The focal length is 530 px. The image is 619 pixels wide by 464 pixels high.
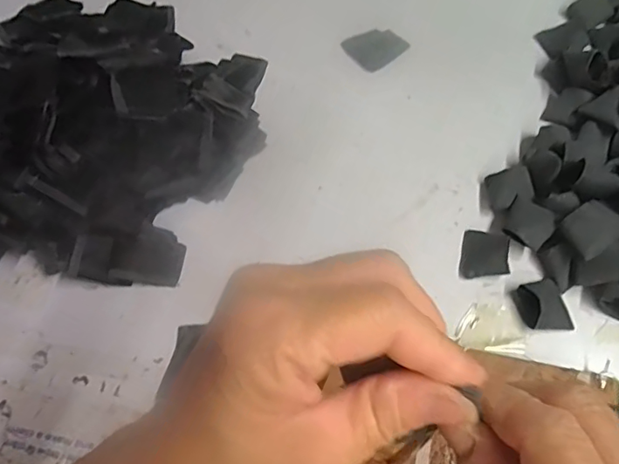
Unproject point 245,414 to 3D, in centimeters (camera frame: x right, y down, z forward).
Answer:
(-1.6, 4.7, 13.8)

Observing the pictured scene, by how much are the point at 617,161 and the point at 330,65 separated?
28.2 cm

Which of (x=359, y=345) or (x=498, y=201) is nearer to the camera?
(x=359, y=345)

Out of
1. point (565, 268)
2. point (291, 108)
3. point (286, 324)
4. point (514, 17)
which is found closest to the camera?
point (286, 324)

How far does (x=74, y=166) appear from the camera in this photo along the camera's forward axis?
1.316 feet

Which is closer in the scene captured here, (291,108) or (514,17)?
(291,108)

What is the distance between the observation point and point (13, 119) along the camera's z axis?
1.319 feet

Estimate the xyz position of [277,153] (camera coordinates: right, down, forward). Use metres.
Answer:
(-0.029, -0.072, 0.485)

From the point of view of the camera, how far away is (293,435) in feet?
0.474

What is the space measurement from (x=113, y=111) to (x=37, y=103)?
54 mm

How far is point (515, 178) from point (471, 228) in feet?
0.197

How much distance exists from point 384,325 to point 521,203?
341 millimetres

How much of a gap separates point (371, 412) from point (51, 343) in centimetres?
34.2

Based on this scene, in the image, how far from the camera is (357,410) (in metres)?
0.153

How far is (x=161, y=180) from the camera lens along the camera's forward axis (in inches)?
17.14

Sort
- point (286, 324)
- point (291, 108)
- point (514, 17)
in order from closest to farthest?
1. point (286, 324)
2. point (291, 108)
3. point (514, 17)

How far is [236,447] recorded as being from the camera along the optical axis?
140 millimetres

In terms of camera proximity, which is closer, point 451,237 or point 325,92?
point 451,237

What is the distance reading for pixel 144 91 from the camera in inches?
16.82

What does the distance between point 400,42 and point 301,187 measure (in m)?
0.201

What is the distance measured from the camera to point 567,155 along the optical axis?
1.471 ft

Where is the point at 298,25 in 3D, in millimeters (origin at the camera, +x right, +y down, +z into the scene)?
(-12, -220, 568)

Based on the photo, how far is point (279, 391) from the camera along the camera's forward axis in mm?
139
